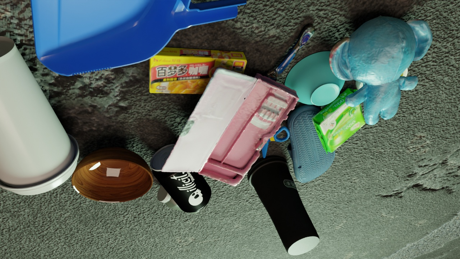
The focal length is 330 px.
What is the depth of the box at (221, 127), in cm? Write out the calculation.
Edges: (161, 170), (294, 91)
Real size parallel to the image plane ~ 28.0 cm
Size in pixels = sqrt((294 - 161)**2 + (170 - 91)**2) = 155 px
Depth = focal length * real size / size in pixels = 330 * 28.0 / 155 = 59.6 cm
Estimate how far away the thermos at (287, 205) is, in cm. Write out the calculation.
Edges: (262, 158), (303, 253)
Real size parallel to the image plane ~ 23.5 cm
Size in pixels = sqrt((303 - 262)**2 + (253 - 158)**2) = 103 px
Depth = focal length * real size / size in pixels = 330 * 23.5 / 103 = 75.3 cm
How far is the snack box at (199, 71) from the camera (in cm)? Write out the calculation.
Edges: (149, 69), (243, 72)
Real size parallel to the image plane ~ 15.5 cm
Size in pixels = sqrt((243 - 149)**2 + (72 - 69)**2) = 94 px
Depth = focal length * real size / size in pixels = 330 * 15.5 / 94 = 54.4 cm
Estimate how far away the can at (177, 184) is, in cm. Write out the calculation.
Edges: (152, 155), (201, 209)
Real size parallel to the image plane ~ 15.2 cm
Size in pixels = sqrt((201 - 152)**2 + (209 - 155)**2) = 73 px
Depth = focal length * real size / size in pixels = 330 * 15.2 / 73 = 68.7 cm
